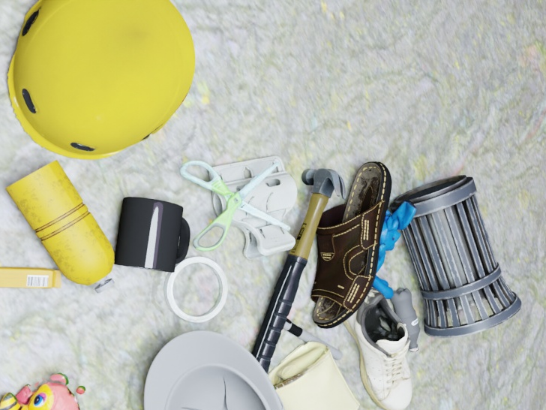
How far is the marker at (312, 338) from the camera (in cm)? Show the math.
Edges: (284, 323), (341, 357)
True size across the line of sight ≈ 10.3 cm
Size in the image = sqrt((341 - 284)^2 + (357 - 323)^2) = 66 px
Focal length ≈ 690 px
Depth = focal length * true size / size in the image = 690 * 10.3 / 66 = 107.7 cm
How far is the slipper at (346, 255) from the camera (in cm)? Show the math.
Edges: (363, 163), (332, 327)
True size across the line of sight ≈ 25.2 cm
Size in the image = sqrt((363 - 332)^2 + (327 - 163)^2) = 167 px
Depth = focal length * true size / size in the image = 690 * 25.2 / 167 = 104.1 cm
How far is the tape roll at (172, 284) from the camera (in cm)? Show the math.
Edges: (196, 256), (196, 323)
True size across the line of sight ≈ 9.4 cm
Size in the image = 323 - 256 = 67 px
Depth = focal length * true size / size in the image = 690 * 9.4 / 67 = 96.8 cm
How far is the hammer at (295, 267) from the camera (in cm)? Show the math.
Edges: (325, 167), (267, 372)
True size across the line of sight ≈ 31.1 cm
Size in the image = sqrt((325 - 267)^2 + (372 - 167)^2) = 213 px
Depth = focal length * true size / size in the image = 690 * 31.1 / 213 = 100.7 cm
